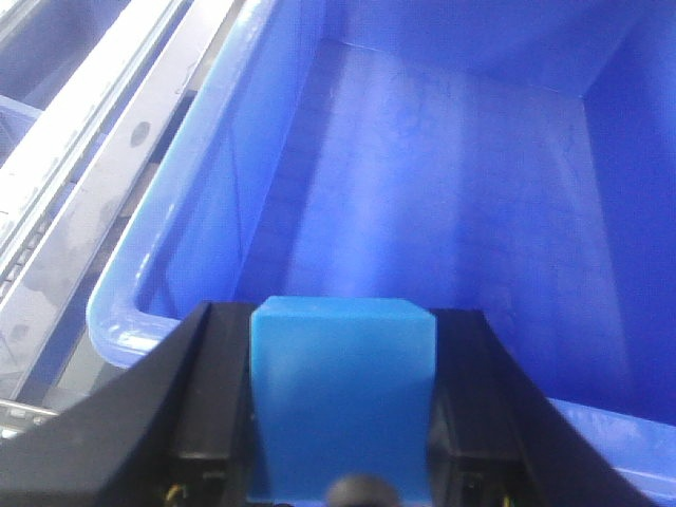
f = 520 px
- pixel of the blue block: [343, 396]
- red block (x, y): not found
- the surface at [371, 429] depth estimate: 93 mm
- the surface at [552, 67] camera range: 563 mm
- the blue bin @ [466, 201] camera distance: 475 mm
